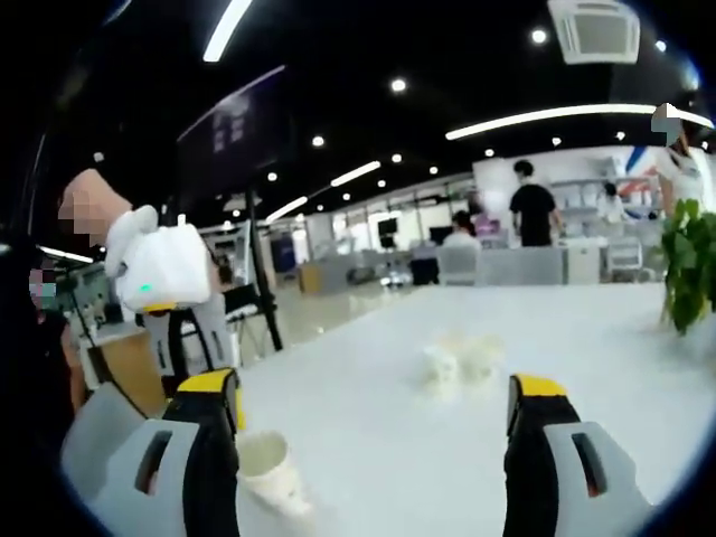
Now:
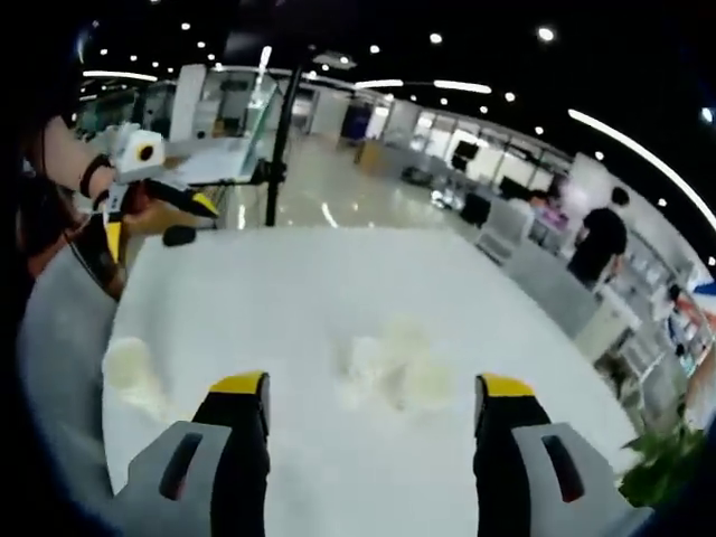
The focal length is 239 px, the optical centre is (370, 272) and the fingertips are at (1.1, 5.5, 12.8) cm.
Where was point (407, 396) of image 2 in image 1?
[486, 363]
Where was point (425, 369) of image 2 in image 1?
[482, 343]
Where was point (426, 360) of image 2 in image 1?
[479, 340]
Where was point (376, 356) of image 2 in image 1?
[447, 352]
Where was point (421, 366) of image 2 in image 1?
[479, 343]
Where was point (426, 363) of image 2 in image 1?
[481, 340]
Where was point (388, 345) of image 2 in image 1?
[448, 345]
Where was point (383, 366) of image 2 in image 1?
[456, 355]
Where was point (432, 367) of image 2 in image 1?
[487, 339]
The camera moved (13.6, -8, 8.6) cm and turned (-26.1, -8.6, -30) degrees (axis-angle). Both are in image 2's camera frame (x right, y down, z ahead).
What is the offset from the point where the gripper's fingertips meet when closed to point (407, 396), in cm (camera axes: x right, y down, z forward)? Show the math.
Match in image 1: (486, 363)
Lens distortion: too large to triangulate
Depth by eye ≈ 28.1 cm
Right of the camera ≈ 4.8 cm
Down from the camera ≈ 16.4 cm
From the fingertips = (right, down, depth) − fingertips = (4.8, 16.4, 28.1) − (1.1, 5.5, 12.8) = (3.7, 10.9, 15.3) cm
If I closed now, would that point be between the fingertips? no
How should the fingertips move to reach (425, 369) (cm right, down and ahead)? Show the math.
Match in image 1: (482, 343)
Lens distortion: too large to triangulate
Depth by eye ≈ 30.4 cm
Right of the camera ≈ 7.6 cm
Down from the camera ≈ 13.4 cm
From the fingertips = (right, down, depth) − fingertips = (7.6, 13.4, 30.4) − (1.1, 5.5, 12.8) = (6.5, 7.9, 17.6) cm
If I closed now, would that point be between the fingertips? no
